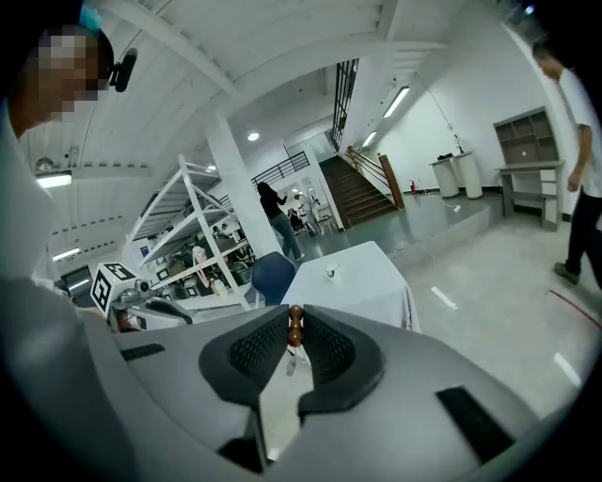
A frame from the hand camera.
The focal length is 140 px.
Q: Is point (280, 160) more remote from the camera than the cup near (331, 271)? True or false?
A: True
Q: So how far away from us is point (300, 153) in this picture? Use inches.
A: Maybe 258.7 in.
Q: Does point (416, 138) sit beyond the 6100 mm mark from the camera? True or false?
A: False
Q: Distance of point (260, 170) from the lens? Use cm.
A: Roughly 686.0 cm from the viewpoint.
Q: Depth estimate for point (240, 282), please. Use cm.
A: Its depth is about 146.4 cm.
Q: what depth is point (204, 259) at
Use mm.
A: I'd say 1250 mm.
